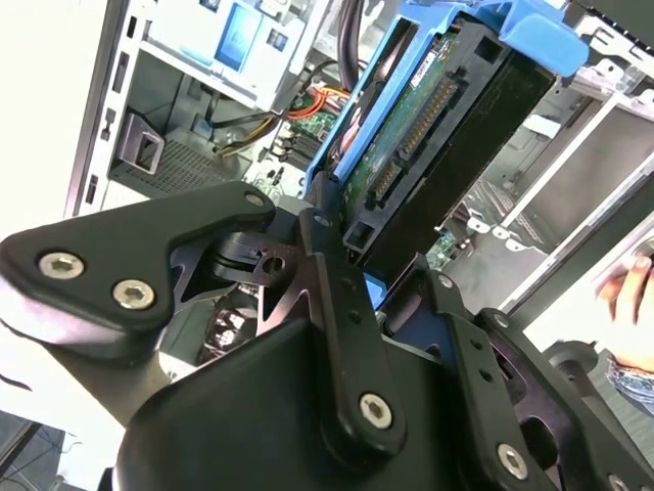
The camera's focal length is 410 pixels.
Work out how far the point at <46, 393> is from the camera's viewpoint. [mm] Tell me briefly. It's about 68 mm away.
Which would the camera see as farther away: the point at <323, 240> or the point at <198, 384>? Tell me briefly. That's the point at <323, 240>.
what is distance of the point at <547, 425> to the camera
[mm] Tell me briefly. 99 mm, roughly.
Checking: how far is the point at <407, 342> from my camera right now, in mm? Tell me briefly. Roughly 118 mm.
Can you measure the point at <407, 342> to the point at <469, 393>, in mm? Tell me briefly. Just about 39 mm.
Can you measure the point at <46, 393> to the point at <547, 425>, in mm? Tell me briefly. Estimated: 108 mm.
